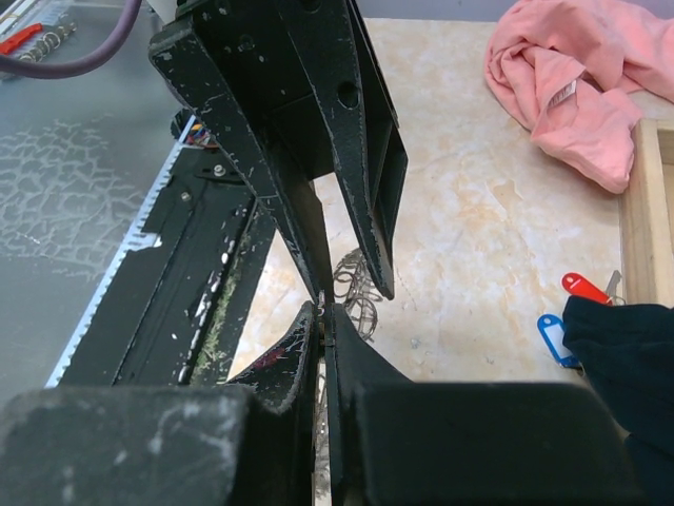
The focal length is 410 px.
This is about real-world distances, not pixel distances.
(1) The spot at pixel (320,186) is how far from the spot at pixel (52,233)?
Solution: 31.7 centimeters
(2) The spot at pixel (637,28) is how far from the spot at pixel (135,309)?
Solution: 69.0 centimeters
(3) The spot at pixel (468,269) is how far from the spot at pixel (483,364)?
Solution: 9.6 centimeters
(4) Checking: how far is the spot at pixel (483,364) from my camera right now?
Solution: 36.5 centimeters
(5) Taking the spot at pixel (468,269) as the closer one, how much farther is the spot at pixel (637,28)?
Solution: 10.9 centimeters
(6) How much distance separates the camera from the spot at pixel (273,94)?
Solution: 17.3 centimeters
